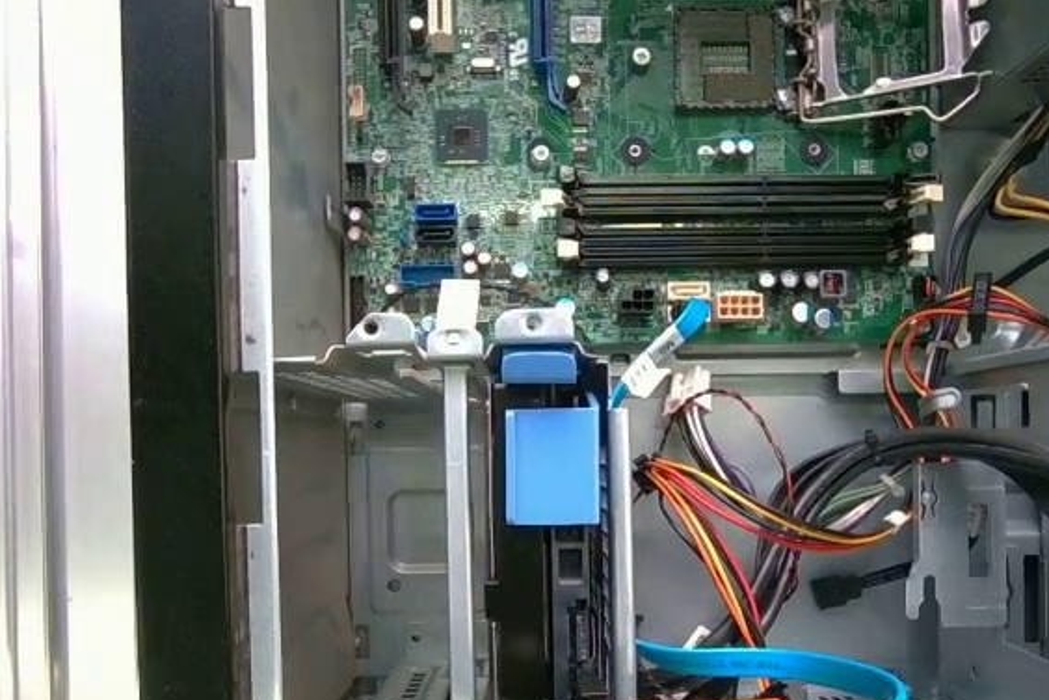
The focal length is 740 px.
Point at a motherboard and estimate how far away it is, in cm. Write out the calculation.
Pixel: (599, 153)
Opposite edges: (346, 172), (930, 172)
Size in pixels = 930 - 346 = 584 px
Actual size ≈ 24.3 cm
Depth = focal length * actual size / size in pixels = 740 * 24.3 / 584 = 30.8 cm
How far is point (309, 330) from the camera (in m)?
0.261
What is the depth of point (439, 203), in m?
0.299
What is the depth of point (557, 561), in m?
0.171
